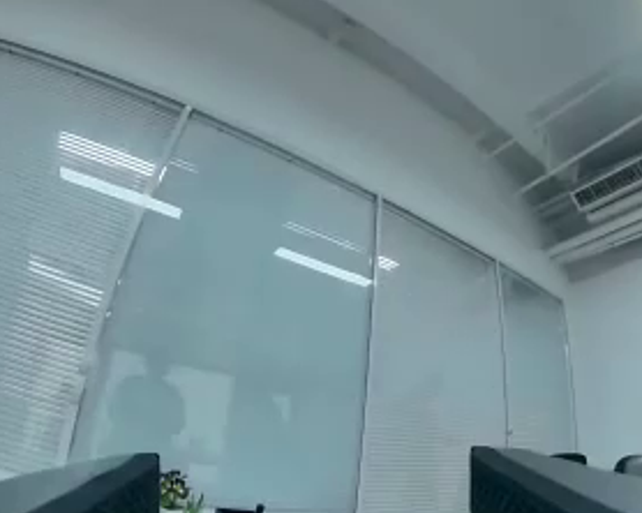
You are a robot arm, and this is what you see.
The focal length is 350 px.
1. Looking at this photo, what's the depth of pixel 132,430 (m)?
0.944m
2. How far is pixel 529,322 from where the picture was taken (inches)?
92.3in
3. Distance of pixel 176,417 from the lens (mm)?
1029mm
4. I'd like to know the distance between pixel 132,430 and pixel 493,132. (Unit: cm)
318.7cm
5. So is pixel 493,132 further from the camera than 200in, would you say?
No
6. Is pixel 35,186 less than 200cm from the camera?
Yes
